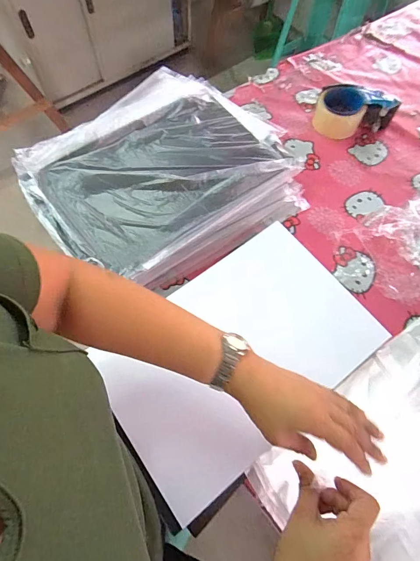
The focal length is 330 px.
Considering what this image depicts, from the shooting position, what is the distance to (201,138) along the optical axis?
0.615 metres

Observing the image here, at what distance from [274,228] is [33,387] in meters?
0.444

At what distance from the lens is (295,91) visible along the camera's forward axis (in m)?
0.760

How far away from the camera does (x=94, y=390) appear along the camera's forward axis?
256 mm

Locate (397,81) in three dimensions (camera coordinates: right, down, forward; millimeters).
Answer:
(436, -463, 770)

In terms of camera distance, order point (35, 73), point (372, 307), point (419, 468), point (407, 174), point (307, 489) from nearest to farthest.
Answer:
point (307, 489), point (419, 468), point (372, 307), point (407, 174), point (35, 73)

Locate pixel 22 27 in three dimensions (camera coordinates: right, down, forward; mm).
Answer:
(-760, -1023, 1342)

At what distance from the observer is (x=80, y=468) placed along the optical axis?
20.5 cm

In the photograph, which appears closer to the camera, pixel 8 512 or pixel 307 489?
pixel 8 512

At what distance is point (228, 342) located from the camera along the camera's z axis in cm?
35.1

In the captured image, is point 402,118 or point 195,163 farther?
point 402,118

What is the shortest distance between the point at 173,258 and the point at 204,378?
0.794 ft

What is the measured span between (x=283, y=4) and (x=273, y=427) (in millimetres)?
2184

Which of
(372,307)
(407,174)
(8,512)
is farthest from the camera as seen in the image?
(407,174)

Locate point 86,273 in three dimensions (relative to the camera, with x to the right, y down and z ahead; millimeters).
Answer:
(-128, -7, 343)

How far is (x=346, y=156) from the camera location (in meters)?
0.677

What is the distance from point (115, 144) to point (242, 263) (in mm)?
313

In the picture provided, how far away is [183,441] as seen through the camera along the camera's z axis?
1.386ft

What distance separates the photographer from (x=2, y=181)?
154.5 centimetres

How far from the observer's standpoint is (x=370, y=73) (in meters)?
0.780

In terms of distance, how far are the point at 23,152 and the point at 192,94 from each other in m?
0.332

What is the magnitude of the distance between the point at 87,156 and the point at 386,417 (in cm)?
61.3
